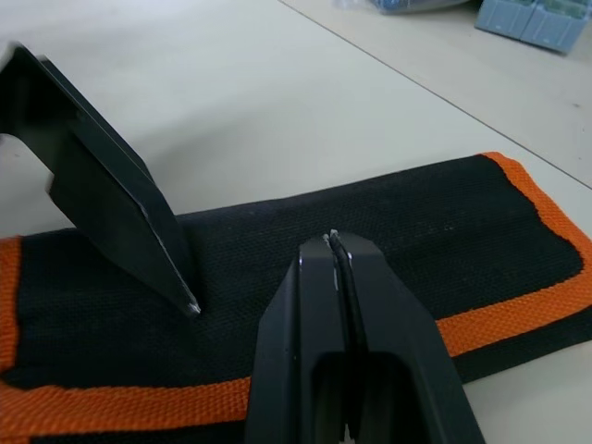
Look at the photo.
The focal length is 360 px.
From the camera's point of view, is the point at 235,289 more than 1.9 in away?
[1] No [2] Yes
2
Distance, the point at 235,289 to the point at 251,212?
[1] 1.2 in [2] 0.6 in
1
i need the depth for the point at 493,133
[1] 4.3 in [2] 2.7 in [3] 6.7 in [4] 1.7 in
3
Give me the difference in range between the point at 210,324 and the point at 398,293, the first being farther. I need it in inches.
1.2 in
